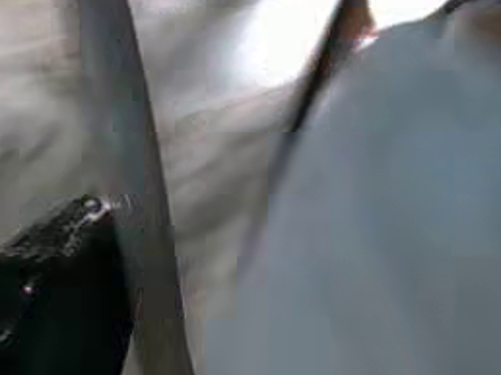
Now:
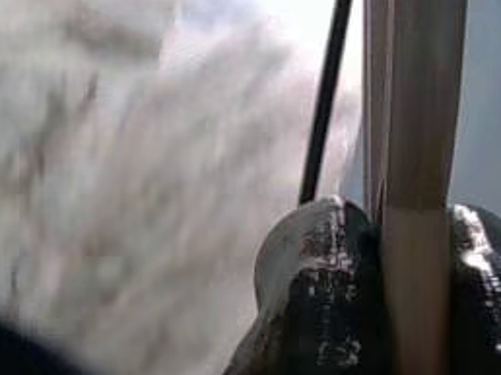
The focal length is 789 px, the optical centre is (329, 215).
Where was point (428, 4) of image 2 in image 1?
moved
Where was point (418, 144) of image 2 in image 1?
moved
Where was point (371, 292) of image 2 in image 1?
on the gripper
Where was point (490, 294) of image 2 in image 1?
on the gripper
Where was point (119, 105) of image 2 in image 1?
[71, 161]
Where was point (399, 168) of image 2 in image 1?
moved
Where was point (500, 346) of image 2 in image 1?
on the gripper
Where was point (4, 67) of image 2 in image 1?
out of view
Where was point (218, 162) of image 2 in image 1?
hidden
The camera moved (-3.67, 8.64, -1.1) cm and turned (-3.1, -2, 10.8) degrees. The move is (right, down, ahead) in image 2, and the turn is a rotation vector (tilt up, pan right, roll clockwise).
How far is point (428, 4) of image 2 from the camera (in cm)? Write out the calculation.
Match in image 1: it moved, so can't triangulate
Depth by eye ≈ 7.4 cm
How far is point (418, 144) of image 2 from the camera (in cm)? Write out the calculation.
Match in image 1: it moved, so can't triangulate
Depth by eye ≈ 7.5 cm
